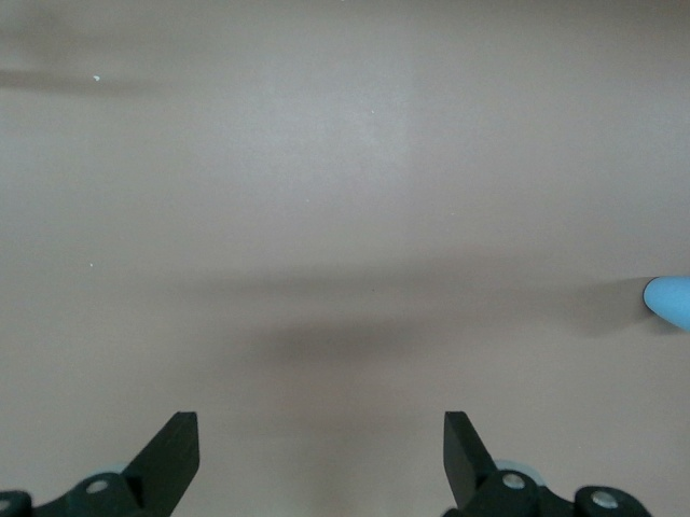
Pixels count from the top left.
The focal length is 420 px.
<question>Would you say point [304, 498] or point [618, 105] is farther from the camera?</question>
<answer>point [304, 498]</answer>
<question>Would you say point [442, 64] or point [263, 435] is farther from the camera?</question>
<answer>point [263, 435]</answer>
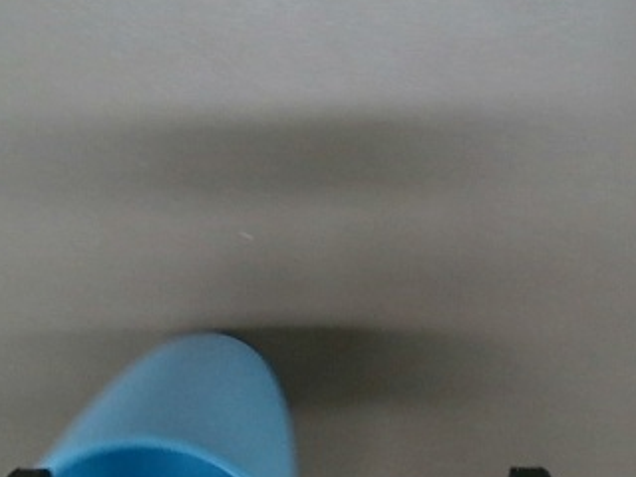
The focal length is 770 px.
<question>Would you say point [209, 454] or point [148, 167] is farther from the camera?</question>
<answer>point [148, 167]</answer>
